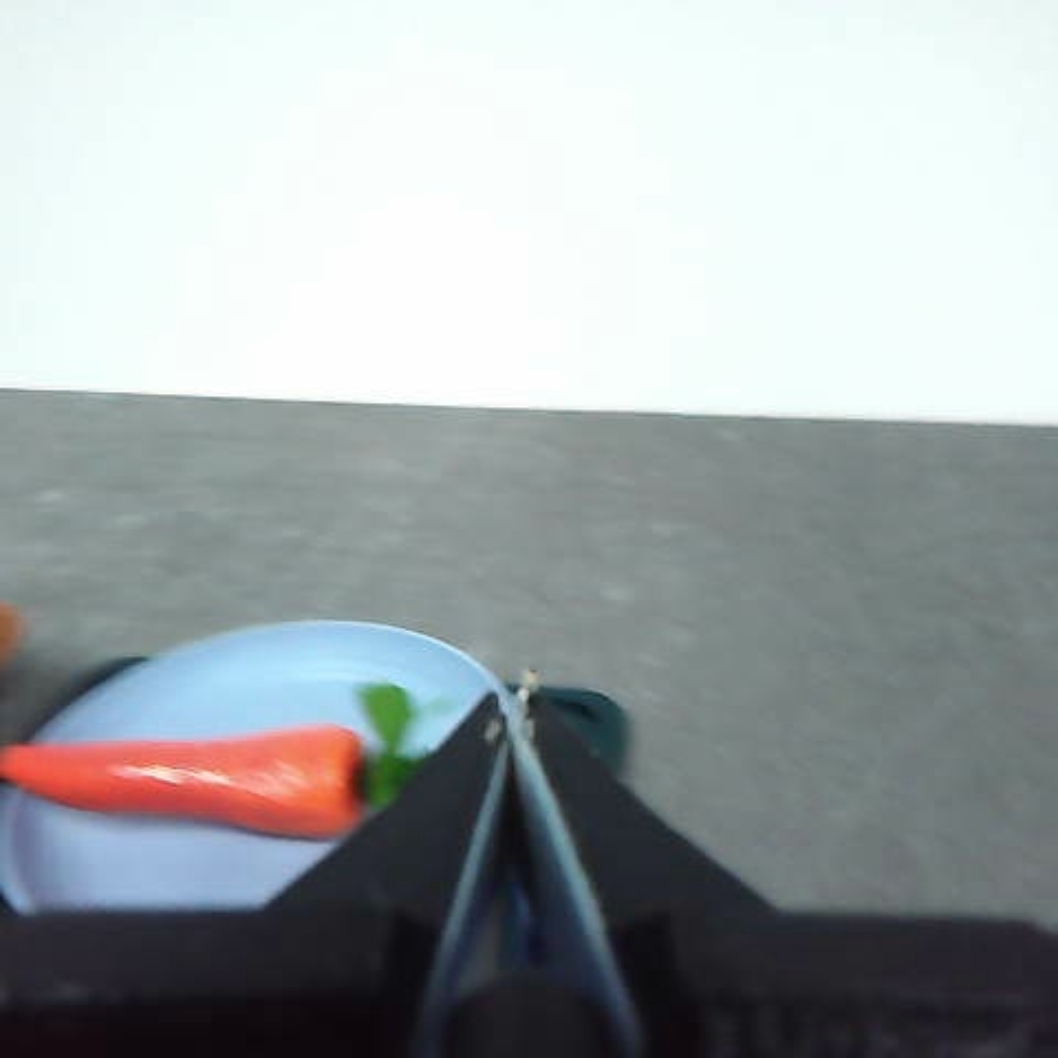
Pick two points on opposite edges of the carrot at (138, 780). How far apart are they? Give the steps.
Real span: about 13.5 cm
Endpoints: (9, 780), (358, 780)
Span in the image = 358 - 9 = 349 px
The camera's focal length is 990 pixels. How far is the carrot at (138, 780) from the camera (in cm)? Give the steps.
Distance = focal length * real span / span in the image = 990 * 13.5 / 349 = 38.3 cm
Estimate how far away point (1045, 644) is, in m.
0.496
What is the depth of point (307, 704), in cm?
46.7
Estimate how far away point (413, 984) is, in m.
0.067
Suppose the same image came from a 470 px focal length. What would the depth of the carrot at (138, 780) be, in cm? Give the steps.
Distance = focal length * real span / span in the image = 470 * 13.5 / 349 = 18.2 cm
